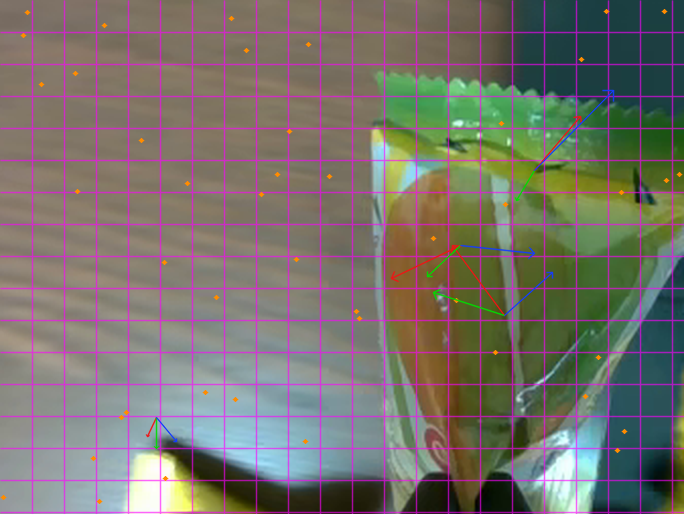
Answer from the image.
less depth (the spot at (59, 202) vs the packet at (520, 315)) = The packet at (520, 315)
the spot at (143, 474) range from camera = 12 in
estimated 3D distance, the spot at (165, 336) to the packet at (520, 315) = 9 in
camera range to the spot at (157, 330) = 12 in
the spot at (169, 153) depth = 12 in
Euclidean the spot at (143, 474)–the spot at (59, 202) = 5 in
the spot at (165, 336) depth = 12 in
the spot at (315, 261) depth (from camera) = 12 in
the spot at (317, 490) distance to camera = 12 in
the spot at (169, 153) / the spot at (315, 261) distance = 3 in
